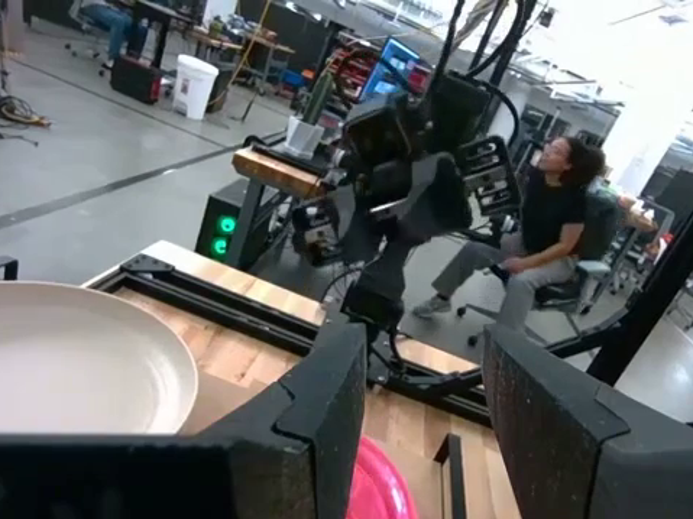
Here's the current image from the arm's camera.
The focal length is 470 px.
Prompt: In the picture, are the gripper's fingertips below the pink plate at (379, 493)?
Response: No.

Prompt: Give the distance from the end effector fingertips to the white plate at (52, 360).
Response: 35.5 centimeters away.

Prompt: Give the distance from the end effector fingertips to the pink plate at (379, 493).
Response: 27.8 centimeters away.

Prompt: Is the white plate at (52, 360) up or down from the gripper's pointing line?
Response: Shift down.

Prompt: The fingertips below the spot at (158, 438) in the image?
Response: No.

